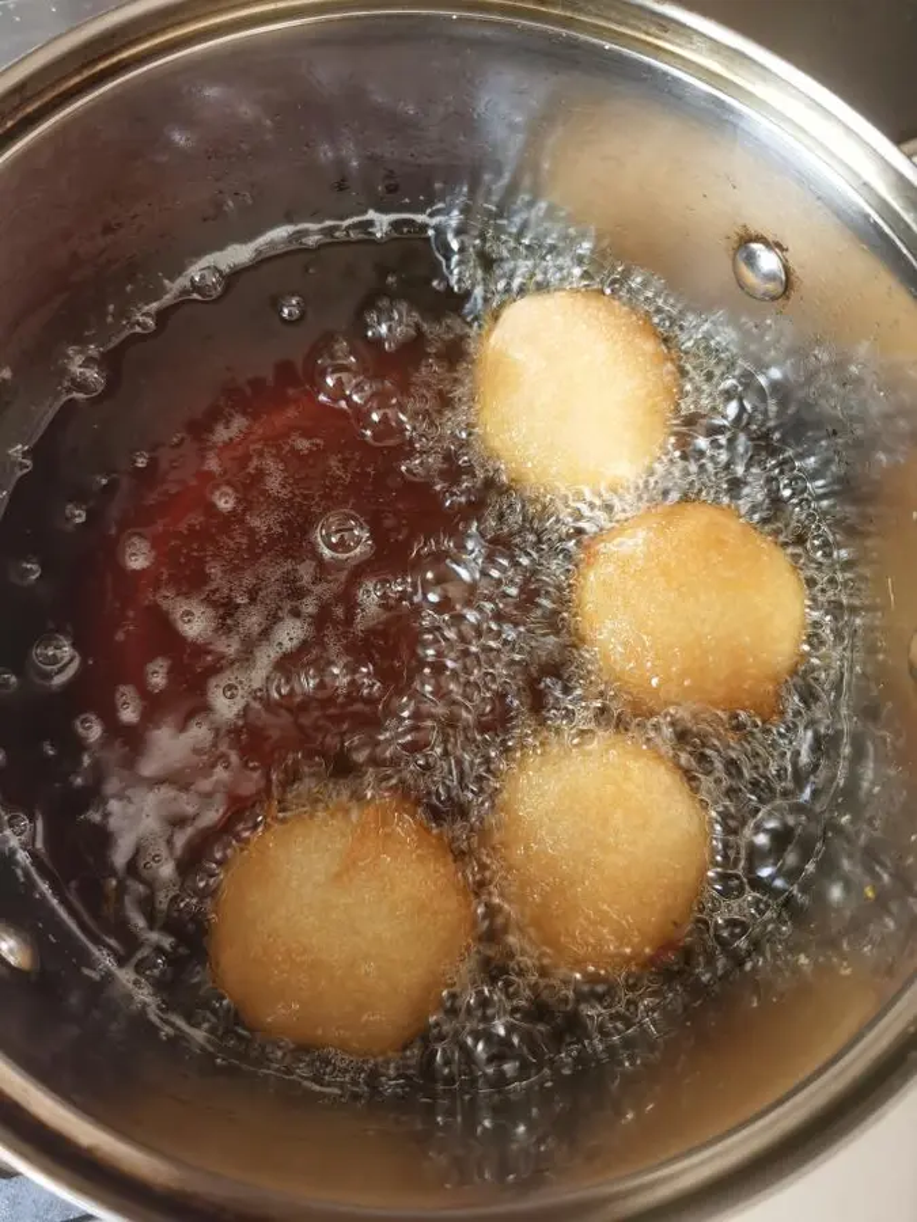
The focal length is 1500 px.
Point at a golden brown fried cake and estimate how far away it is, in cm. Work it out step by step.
Position in the image: (343, 926)
Endpoints: (234, 1000), (451, 856)
Span in pixels = sqrt((451 - 234)^2 + (1000 - 856)^2) = 260 px
Physical span: about 6.0 cm
Depth = focal length * physical span / span in pixels = 1500 * 6.0 / 260 = 34.6 cm
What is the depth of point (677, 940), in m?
0.37
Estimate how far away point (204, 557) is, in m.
0.40
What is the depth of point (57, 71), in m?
0.35
